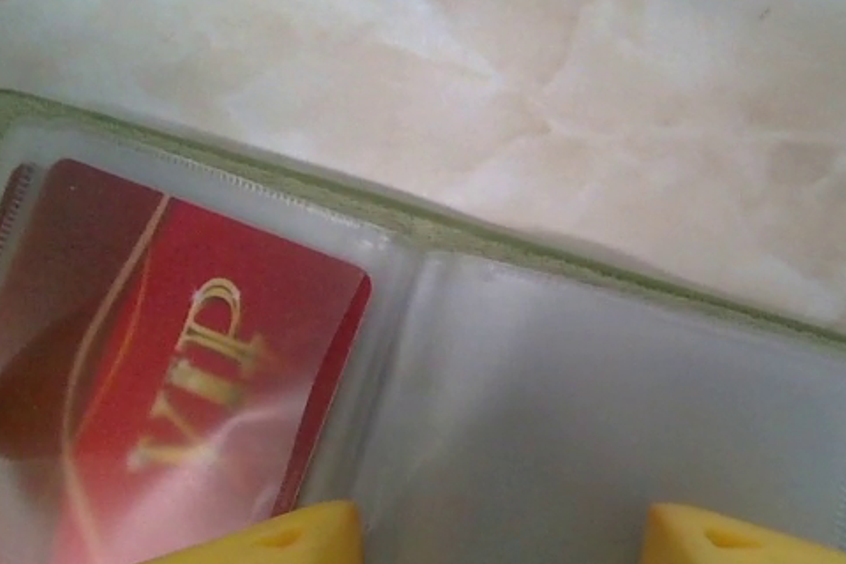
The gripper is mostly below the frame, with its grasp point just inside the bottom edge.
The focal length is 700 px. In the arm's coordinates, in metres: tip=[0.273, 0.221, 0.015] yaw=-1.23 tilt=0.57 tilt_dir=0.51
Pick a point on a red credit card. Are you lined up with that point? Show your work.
Red credit card: pixel (166, 341)
Going straight down, the gripper lands at: (514, 528)
Gap right in the image ≈ -0.053 m
Gap up in the image ≈ 0.026 m
Image right, in the arm's axes = (cos(yaw), sin(yaw)) = (cos(-1.23), sin(-1.23)) = (0.334, -0.942)
Image up, in the arm's axes = (-sin(yaw), cos(yaw)) = (0.942, 0.334)
Move = gap right · image right + gap up · image up = -0.053 · (0.334, -0.942) + 0.026 · (0.942, 0.334) = (0.007, 0.059) m
New position = tip + move = (0.273, 0.221) + (0.007, 0.059) = (0.280, 0.280) m
Length of the move = √(0.007² + 0.059²) = 0.059 m
Lined up (within 0.02 m)? 0.059 ≥ 0.02, so no
